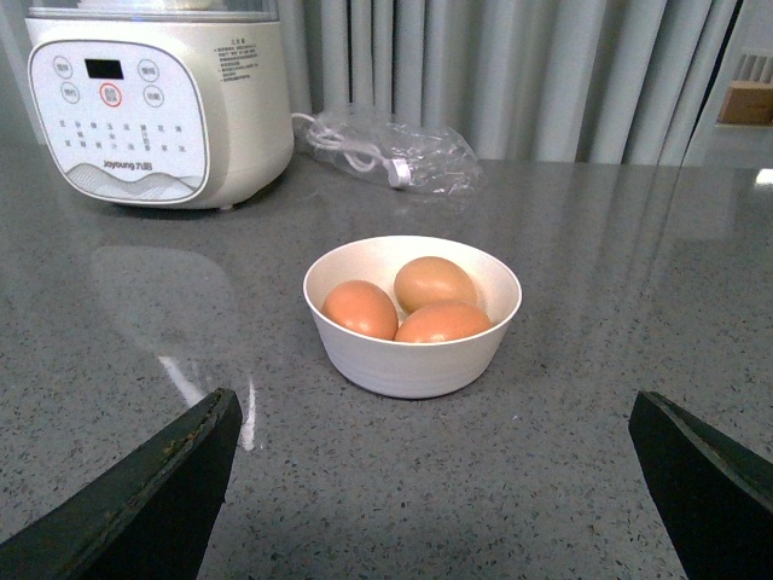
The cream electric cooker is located 39.2 cm from the end effector's fingertips.
